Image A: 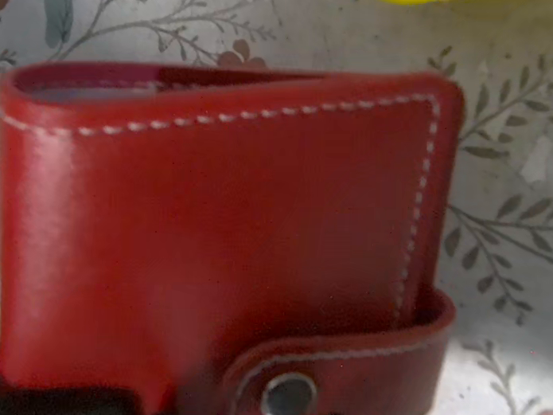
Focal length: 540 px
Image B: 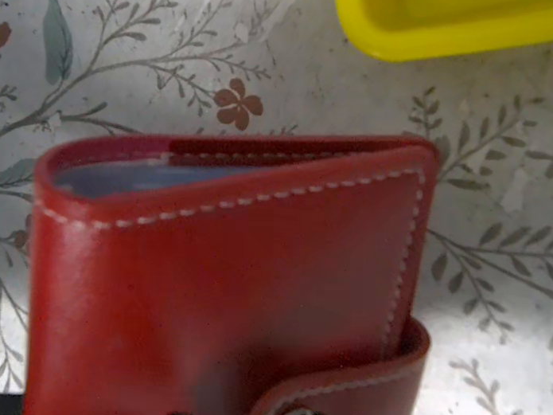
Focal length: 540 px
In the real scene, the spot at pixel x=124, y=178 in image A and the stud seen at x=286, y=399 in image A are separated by four centimetres, point to point.
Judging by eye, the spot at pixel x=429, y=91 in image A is eight centimetres from the camera.
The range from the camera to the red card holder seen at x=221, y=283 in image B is nine centimetres.
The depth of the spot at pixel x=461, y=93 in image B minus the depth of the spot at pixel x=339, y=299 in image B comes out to four centimetres.
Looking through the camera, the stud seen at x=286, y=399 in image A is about nine centimetres away.
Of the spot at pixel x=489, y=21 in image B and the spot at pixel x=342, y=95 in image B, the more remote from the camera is the spot at pixel x=342, y=95 in image B.
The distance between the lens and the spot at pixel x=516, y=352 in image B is fourteen centimetres.
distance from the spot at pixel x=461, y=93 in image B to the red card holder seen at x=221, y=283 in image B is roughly eight centimetres
